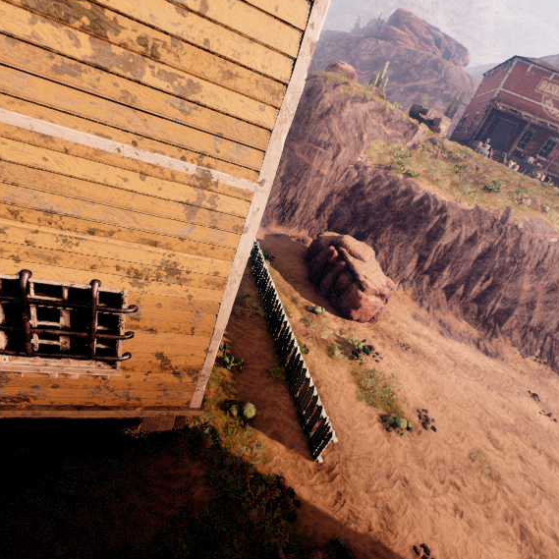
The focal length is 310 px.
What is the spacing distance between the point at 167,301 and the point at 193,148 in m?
1.97

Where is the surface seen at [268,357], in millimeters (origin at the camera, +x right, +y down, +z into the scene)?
(-301, 2160, 8638)

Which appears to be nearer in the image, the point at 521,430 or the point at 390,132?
the point at 521,430

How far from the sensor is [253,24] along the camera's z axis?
284 cm

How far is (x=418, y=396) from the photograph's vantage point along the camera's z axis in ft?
30.7

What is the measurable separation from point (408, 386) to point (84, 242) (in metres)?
9.37

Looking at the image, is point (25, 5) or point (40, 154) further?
point (40, 154)

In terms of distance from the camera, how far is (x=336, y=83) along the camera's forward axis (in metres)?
21.2

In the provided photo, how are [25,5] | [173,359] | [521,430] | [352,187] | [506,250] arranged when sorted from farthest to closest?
[352,187], [506,250], [521,430], [173,359], [25,5]

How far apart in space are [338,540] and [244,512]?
1694mm

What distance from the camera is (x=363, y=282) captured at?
1166 centimetres

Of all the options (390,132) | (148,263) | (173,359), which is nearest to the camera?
(148,263)

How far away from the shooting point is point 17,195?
3.13m

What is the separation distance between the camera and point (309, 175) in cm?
1873

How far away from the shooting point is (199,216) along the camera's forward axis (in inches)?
144

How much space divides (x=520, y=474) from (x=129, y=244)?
35.2 ft

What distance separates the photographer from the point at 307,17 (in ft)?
9.50

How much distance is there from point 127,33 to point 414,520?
858cm

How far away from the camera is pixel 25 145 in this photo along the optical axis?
2.94 metres

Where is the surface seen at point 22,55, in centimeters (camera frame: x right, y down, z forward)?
(-207, -180, 261)

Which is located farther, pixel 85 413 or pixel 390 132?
pixel 390 132

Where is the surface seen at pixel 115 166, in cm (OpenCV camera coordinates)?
(-164, -112, 319)

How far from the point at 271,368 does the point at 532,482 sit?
7.39 metres
